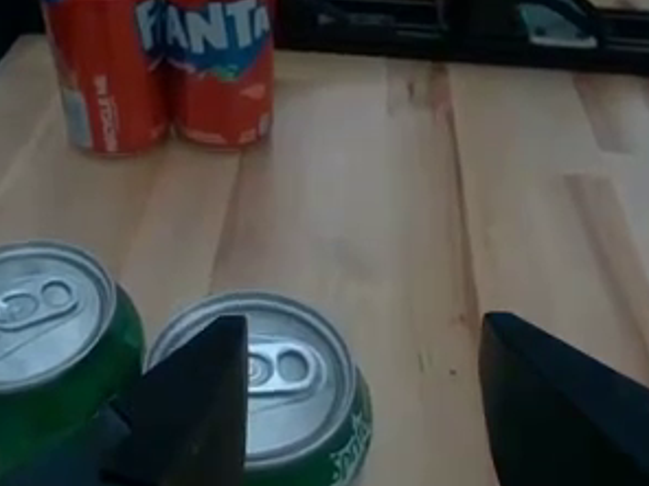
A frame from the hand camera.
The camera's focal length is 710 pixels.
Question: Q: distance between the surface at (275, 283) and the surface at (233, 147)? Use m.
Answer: 0.120m

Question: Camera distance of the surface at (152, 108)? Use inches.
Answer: 16.8in

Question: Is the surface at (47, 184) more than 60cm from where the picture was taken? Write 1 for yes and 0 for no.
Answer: 0

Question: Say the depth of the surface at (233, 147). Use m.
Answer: 0.455m

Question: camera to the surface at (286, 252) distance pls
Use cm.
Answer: 39.2cm

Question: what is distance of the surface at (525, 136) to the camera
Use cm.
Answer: 48.6cm

